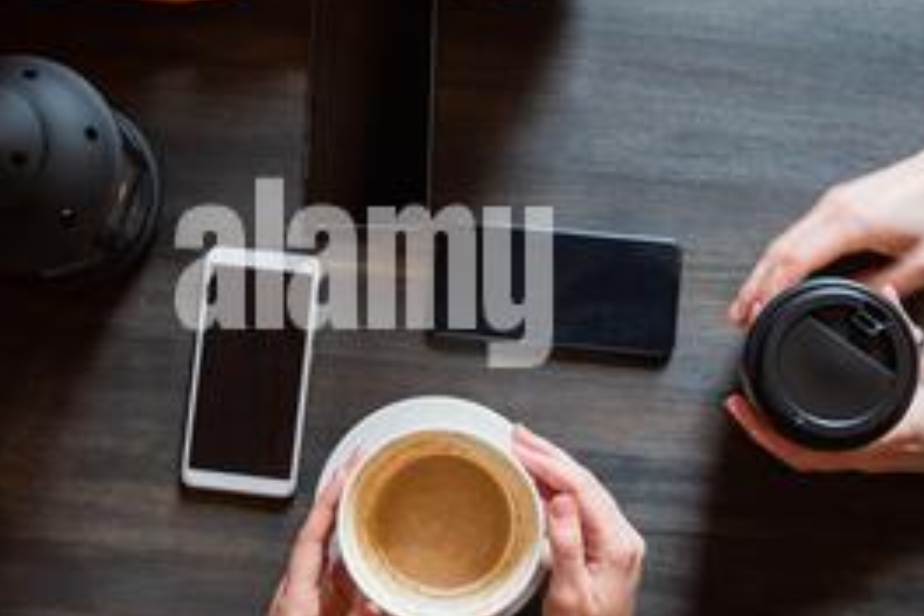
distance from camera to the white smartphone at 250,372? approximately 132.1 cm
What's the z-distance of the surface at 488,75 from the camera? approximately 132.9 cm
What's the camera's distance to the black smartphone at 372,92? approximately 133.5 cm
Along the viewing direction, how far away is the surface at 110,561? approximately 132.9 cm
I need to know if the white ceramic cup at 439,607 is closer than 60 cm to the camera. no
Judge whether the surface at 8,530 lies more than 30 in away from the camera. yes
